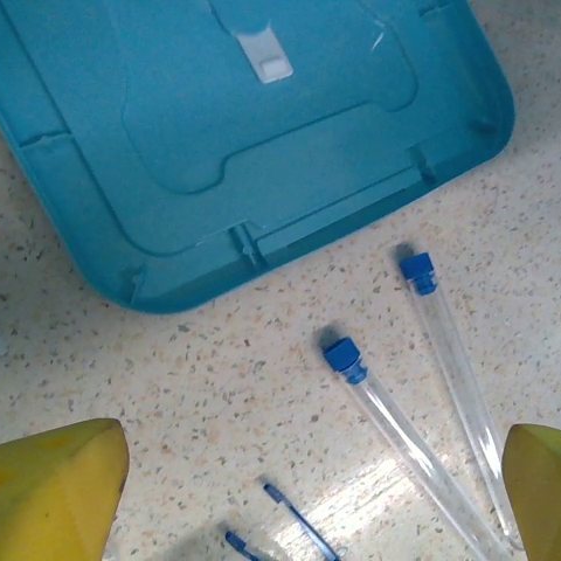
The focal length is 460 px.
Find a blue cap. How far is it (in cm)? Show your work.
Location: (417, 269)
Endpoints: (412, 258), (430, 292)
Size in pixels = sqrt((430 - 412)^2 + (292 - 258)^2) = 38 px
Actual size ≈ 2.0 cm
Depth = focal length * actual size / size in pixels = 460 * 2.0 / 38 = 24.2 cm
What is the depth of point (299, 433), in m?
0.212
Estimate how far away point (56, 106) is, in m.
0.194
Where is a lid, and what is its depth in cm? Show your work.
Location: (199, 140)
Endpoints: (16, 156), (490, 156)
Size in pixels = 490 - 16 = 474 px
Actual size ≈ 23.1 cm
Depth = focal length * actual size / size in pixels = 460 * 23.1 / 474 = 22.4 cm
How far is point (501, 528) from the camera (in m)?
0.235
